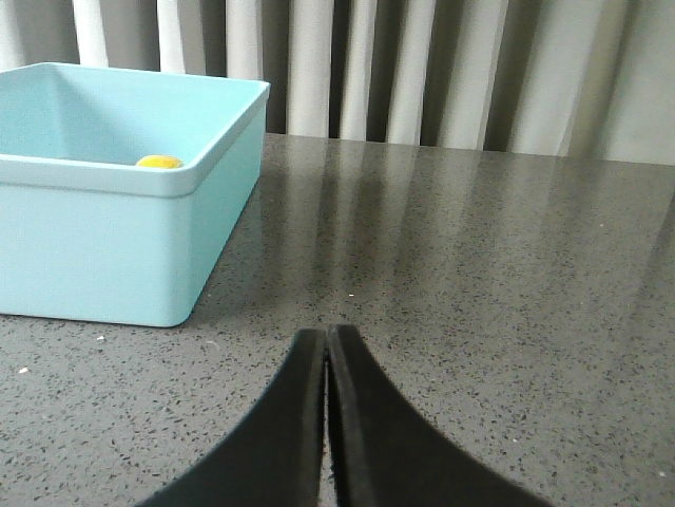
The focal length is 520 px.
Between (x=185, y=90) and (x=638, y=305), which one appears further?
(x=185, y=90)

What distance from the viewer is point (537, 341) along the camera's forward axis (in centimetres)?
33.5

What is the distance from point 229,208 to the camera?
1.346ft

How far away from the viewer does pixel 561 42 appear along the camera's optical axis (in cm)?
69.0

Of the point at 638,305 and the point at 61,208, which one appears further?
the point at 638,305

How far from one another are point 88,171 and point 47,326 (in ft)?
0.357

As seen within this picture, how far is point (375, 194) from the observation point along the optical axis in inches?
22.10

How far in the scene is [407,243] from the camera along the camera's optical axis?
0.454 metres

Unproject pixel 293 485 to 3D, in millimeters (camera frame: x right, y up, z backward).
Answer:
(-5, -30, -62)

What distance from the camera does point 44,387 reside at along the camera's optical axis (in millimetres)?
267

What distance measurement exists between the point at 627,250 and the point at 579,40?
345mm

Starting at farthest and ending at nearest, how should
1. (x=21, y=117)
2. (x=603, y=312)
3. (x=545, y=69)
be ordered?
(x=545, y=69)
(x=21, y=117)
(x=603, y=312)

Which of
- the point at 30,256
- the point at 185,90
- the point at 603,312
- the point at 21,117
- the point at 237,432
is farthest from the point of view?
the point at 185,90

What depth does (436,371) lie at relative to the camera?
30.1cm

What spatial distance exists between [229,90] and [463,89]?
348mm

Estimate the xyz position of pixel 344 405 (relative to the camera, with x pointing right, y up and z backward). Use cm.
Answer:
(0.1, -2.8, -8.3)

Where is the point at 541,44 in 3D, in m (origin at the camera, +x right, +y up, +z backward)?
(0.273, 0.249, -0.700)

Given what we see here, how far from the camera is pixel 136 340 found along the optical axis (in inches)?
12.03

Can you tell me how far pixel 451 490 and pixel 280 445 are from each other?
0.076ft

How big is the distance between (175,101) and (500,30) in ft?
1.419

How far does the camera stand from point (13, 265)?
0.294 meters

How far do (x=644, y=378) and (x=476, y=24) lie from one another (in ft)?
1.725
